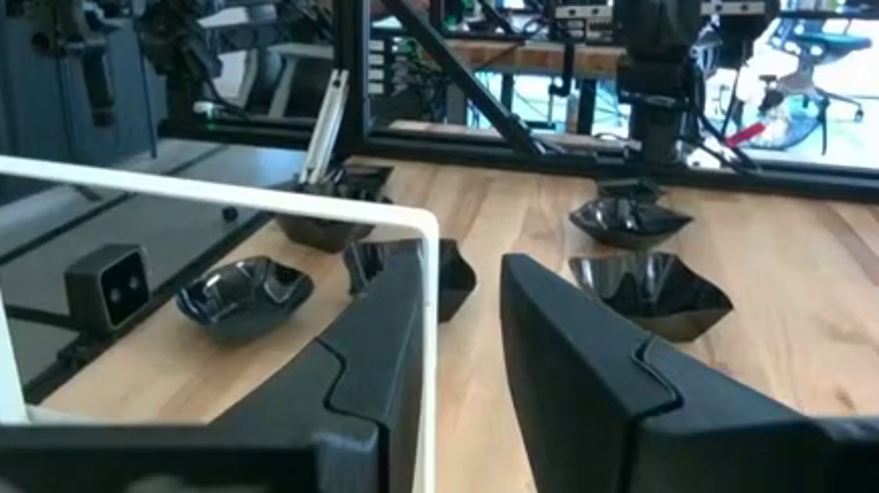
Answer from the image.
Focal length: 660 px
Okay, and how long is the wavy-edged black plate at [243, 300]? No need to be exact. Reply in plain English.
Around 3 inches, longest side.
